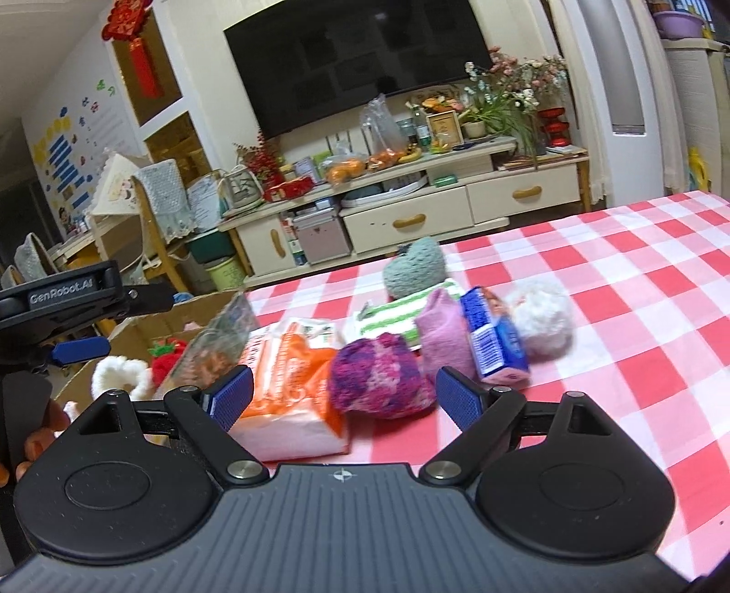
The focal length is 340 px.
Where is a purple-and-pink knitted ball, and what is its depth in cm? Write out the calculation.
Pixel: (378, 374)
Edge pixels: (328, 390), (420, 368)
Span in the image = sqrt((420 - 328)^2 + (390 - 368)^2) = 95 px
Actual span: about 7.0 cm
Depth = focal length * actual span / span in the image = 340 * 7.0 / 95 = 25.1 cm
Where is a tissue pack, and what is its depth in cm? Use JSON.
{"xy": [292, 388], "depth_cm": 24.3}
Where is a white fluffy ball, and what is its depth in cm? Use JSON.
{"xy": [542, 319], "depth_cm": 23.3}
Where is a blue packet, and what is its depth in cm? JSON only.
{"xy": [492, 342], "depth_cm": 21.6}
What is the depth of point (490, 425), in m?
0.074
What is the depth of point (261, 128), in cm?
147.9
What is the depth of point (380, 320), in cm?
34.8
